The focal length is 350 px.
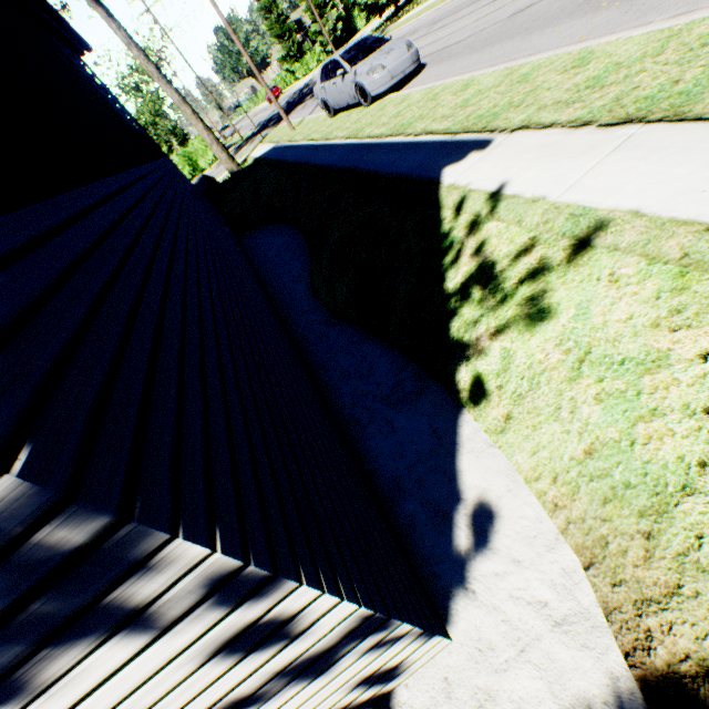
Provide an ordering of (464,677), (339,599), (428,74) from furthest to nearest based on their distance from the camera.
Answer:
(428,74)
(464,677)
(339,599)

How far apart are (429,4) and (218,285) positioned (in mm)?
26895

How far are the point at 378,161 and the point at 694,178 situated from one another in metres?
5.65

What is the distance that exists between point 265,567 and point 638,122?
16.3 ft

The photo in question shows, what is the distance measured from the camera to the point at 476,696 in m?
2.38

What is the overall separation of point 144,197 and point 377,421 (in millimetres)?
3950

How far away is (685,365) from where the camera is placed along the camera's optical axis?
2287 millimetres

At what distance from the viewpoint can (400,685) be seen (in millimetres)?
2629

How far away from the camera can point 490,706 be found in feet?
7.59

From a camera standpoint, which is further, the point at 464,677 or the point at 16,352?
the point at 464,677

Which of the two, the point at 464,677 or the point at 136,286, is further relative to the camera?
the point at 464,677

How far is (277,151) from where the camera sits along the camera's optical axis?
645 inches

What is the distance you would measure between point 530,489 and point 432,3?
28.0m

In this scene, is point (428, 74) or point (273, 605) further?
point (428, 74)

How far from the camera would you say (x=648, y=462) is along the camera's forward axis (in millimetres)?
2285

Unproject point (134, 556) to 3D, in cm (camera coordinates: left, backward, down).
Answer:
(69, -111, 64)

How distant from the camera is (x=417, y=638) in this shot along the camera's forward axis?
2.34 m

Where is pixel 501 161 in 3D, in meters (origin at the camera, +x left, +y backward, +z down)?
(-1.87, -4.52, -2.46)

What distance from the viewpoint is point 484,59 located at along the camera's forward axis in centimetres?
819

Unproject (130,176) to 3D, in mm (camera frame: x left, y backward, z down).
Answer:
(2838, -4484, -2249)

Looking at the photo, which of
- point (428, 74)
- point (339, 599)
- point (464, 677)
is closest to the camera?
point (339, 599)

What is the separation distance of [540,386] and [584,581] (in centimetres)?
143

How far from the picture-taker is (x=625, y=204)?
2939 mm
